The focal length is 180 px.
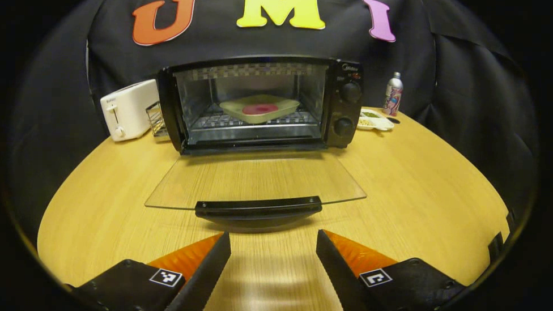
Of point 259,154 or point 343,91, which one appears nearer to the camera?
point 343,91

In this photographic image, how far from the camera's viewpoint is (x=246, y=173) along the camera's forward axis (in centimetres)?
27.3

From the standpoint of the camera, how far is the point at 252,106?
0.36 m

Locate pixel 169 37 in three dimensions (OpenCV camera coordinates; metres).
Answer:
(-0.389, -0.493, 0.437)

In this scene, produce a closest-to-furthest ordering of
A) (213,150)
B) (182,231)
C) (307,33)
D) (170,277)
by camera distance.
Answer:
(170,277), (182,231), (213,150), (307,33)

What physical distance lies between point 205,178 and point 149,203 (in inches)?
3.98

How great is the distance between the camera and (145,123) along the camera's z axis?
39.4 cm

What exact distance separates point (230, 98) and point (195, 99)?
0.469 feet

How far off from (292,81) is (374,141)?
0.26 meters

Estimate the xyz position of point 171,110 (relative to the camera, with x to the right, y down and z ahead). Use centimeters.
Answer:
(-16.7, -8.2, 24.7)

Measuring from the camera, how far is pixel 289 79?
0.44m

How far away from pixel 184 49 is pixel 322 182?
25.86 inches

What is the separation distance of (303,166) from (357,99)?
14.9 cm

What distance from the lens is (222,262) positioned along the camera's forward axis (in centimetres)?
11.5

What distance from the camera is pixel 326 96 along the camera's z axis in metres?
0.26

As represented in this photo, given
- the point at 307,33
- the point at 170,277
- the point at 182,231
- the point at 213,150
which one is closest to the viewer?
the point at 170,277

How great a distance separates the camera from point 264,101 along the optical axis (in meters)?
0.39

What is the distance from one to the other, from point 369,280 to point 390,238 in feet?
0.48

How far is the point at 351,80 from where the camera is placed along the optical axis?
9.34 inches

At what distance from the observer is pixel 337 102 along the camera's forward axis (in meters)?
0.26

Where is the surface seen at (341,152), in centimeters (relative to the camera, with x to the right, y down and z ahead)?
(12.3, -0.8, 32.6)

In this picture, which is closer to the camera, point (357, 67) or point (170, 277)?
point (170, 277)
